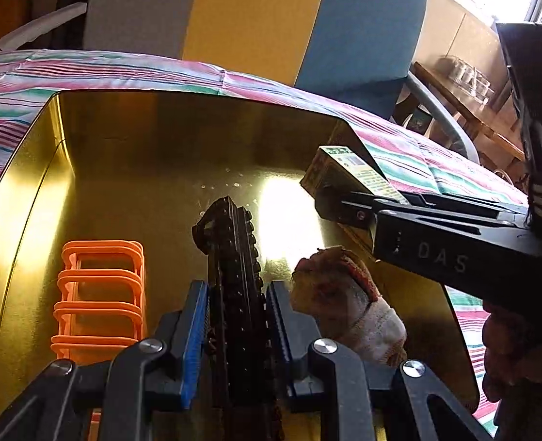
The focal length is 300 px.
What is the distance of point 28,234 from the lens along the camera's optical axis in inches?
6.01

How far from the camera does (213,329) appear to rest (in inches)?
4.06

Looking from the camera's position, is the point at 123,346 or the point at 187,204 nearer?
the point at 123,346

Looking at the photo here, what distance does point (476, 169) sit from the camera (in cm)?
49.5

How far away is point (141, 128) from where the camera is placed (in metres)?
0.232

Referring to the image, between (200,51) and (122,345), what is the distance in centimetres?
91.1

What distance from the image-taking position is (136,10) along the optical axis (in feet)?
2.274

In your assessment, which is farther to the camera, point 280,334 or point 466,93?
point 466,93

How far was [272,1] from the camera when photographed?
2.347 feet

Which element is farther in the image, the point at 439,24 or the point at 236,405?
the point at 439,24

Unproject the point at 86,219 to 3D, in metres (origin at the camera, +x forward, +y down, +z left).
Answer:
(0.179, 0.000, 0.128)

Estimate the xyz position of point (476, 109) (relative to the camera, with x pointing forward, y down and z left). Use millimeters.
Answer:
(890, -409, -808)

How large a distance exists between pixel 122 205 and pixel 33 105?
0.663ft

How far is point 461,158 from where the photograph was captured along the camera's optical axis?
0.497 meters

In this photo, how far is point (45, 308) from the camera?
133mm

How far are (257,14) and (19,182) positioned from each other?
850mm

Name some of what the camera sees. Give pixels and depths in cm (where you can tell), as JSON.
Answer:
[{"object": "gold tin tray", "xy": [1, 220], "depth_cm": 12.0}, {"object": "long dark studded brick strip", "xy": [231, 254], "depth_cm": 12.2}, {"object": "orange plastic rack", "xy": [100, 298]}]

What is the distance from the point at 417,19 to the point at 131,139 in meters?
1.018
